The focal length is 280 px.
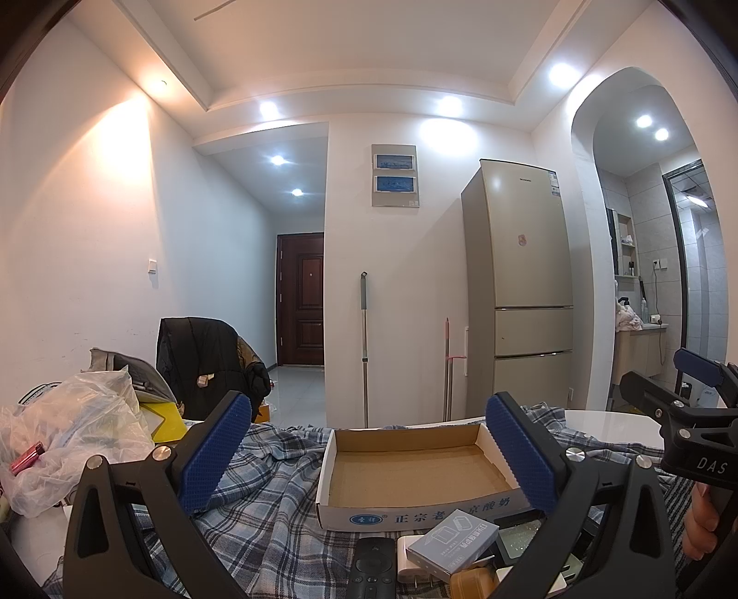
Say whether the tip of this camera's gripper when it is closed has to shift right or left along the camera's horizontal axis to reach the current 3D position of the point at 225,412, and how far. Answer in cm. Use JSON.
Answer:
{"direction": "left", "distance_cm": 5.2}

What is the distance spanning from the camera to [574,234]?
151.0 centimetres

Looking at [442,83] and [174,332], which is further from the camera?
[442,83]

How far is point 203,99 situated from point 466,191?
2.051 meters

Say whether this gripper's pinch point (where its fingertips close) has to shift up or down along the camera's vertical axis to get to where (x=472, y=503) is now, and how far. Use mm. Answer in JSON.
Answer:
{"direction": "down", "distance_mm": 158}

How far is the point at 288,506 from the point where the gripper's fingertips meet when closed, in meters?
0.221

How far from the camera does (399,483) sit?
31.6 cm

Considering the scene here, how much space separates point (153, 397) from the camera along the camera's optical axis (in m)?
0.417

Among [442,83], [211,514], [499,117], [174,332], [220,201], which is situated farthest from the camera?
[220,201]

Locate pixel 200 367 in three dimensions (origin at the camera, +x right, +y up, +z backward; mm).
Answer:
(-882, -298, -1284)

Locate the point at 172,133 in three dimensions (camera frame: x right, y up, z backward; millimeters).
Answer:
(-1558, 1416, -1510)

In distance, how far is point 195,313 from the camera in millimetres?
2195

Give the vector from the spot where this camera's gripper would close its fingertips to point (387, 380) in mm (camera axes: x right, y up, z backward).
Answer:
(119, -412, -1654)

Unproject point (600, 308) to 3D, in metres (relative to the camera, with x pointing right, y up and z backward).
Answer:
(1.472, 0.021, -1.358)

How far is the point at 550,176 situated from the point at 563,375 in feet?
3.831

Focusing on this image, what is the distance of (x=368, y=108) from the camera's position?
1.766 metres

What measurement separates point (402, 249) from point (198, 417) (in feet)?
5.214

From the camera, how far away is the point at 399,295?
1.802m

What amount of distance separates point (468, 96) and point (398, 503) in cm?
226.6

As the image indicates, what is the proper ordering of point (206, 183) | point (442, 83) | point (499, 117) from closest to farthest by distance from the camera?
1. point (442, 83)
2. point (499, 117)
3. point (206, 183)

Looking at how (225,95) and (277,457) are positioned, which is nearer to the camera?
(277,457)

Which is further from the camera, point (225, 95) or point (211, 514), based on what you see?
point (225, 95)

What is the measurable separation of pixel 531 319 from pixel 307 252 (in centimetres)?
377.4

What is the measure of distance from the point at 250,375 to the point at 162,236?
4.336ft

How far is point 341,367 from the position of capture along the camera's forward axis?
70.72 inches

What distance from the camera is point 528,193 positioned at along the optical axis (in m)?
1.293

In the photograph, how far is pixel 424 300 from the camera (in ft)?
5.896
